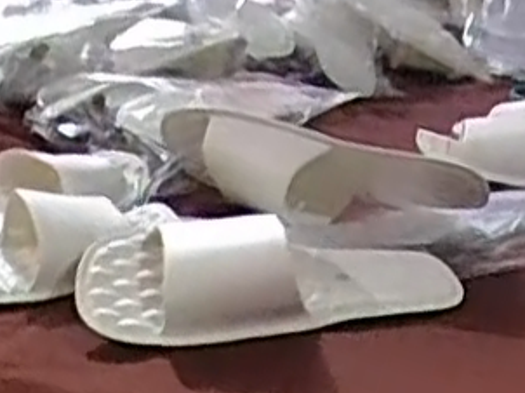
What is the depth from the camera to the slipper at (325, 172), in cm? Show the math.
Edge pixels: (161, 127), (485, 203)
True size across the line of sight ≈ 27.5 cm
Apparent size = √((485 − 161)² + (203 − 127)²) = 333 px
Focal length ≈ 1070 px
Depth = focal length × true size / apparent size = 1070 × 27.5 / 333 = 88.4 cm
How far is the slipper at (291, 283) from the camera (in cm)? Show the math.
Edge pixels: (75, 304), (457, 275)
True size across the line of sight ≈ 27.6 cm
Apparent size = √((457 − 75)² + (304 − 275)²) = 383 px
Depth = focal length × true size / apparent size = 1070 × 27.6 / 383 = 77.1 cm
